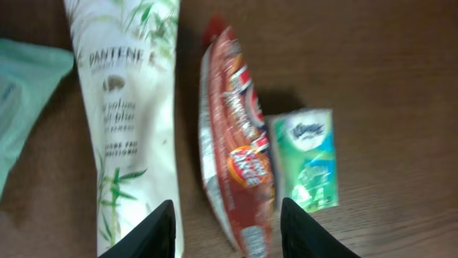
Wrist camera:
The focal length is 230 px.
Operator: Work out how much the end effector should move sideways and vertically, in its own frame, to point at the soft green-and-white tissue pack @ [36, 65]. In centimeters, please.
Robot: Shift 10.6 cm to the left and 4.8 cm up.
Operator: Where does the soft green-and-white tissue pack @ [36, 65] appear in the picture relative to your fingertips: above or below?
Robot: The soft green-and-white tissue pack @ [36, 65] appears above the fingertips in the picture.
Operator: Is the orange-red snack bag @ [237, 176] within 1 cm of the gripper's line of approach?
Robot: No.
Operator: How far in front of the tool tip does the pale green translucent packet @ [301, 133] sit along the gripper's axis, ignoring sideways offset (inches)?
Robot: Roughly 2.9 in.
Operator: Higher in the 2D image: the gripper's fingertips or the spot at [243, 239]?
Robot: The gripper's fingertips are higher in the 2D image.
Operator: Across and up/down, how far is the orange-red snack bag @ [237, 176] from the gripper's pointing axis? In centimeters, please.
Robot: To center the orange-red snack bag @ [237, 176] on the tool axis, the gripper moves 0.6 cm to the right and 2.7 cm down.
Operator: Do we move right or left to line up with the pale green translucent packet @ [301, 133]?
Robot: From what I can see, right.
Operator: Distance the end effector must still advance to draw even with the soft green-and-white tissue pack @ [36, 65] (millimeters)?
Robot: 58 mm more.
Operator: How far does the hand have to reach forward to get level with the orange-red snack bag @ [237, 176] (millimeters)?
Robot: Still 59 mm.
